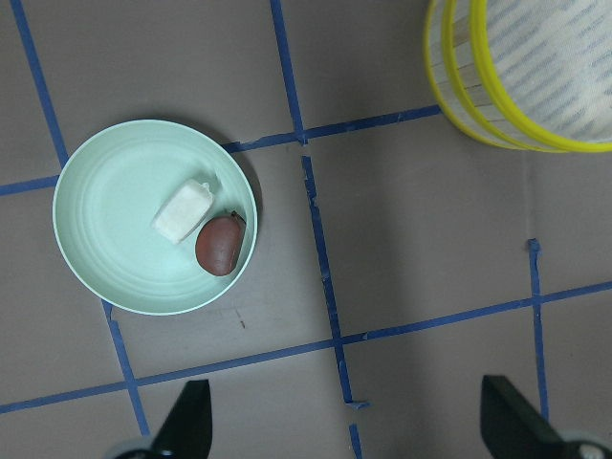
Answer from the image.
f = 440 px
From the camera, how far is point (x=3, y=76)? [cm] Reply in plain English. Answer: From the viewpoint of this photo, point (x=3, y=76) is 42.7 centimetres away.
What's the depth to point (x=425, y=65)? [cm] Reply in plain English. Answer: Point (x=425, y=65) lies at roughly 45.7 centimetres from the camera.
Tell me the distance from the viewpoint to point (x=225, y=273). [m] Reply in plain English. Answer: Point (x=225, y=273) is at a depth of 0.448 metres.
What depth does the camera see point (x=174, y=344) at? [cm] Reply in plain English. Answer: The depth of point (x=174, y=344) is 50.0 centimetres.
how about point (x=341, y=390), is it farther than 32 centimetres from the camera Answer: yes
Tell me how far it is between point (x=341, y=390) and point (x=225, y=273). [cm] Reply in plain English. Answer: Straight-line distance, point (x=341, y=390) to point (x=225, y=273): 20.9 centimetres.
